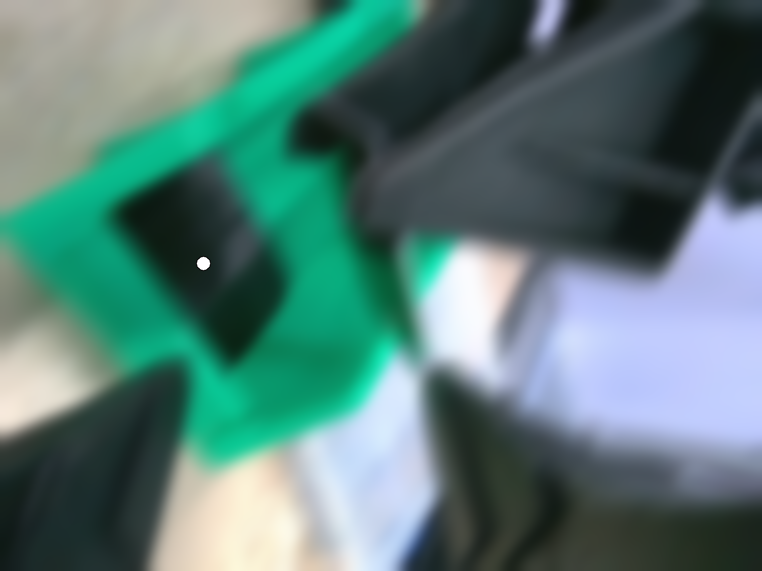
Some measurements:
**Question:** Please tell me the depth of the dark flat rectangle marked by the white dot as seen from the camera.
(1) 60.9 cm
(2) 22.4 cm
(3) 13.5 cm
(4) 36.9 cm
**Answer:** 2

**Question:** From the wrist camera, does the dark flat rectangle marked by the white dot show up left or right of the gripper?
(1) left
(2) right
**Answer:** 1

